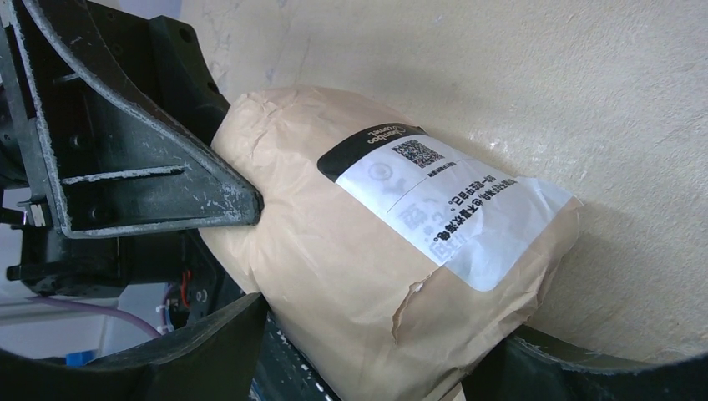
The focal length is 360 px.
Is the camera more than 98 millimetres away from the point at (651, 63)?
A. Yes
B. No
A
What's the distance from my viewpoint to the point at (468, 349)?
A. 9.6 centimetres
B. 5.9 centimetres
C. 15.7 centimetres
A
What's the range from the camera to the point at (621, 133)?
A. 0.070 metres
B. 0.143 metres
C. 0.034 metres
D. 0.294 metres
B
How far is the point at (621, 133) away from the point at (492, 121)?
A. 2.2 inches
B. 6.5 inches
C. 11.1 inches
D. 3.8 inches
A
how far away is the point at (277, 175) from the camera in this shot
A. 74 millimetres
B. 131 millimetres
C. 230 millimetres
B
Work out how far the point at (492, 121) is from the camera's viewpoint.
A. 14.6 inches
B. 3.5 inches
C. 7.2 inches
C
